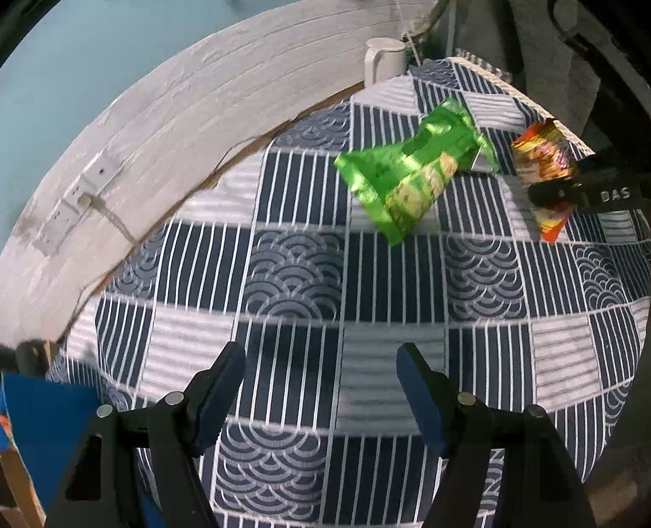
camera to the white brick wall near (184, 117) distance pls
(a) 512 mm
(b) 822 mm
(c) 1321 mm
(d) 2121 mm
a
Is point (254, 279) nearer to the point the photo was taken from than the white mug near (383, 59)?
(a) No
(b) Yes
b
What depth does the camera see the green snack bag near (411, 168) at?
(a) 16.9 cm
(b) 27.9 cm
a
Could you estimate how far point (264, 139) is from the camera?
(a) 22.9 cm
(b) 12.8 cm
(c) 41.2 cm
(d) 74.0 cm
d
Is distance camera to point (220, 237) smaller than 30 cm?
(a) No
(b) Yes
b
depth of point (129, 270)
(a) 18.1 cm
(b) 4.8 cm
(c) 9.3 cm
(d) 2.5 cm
a
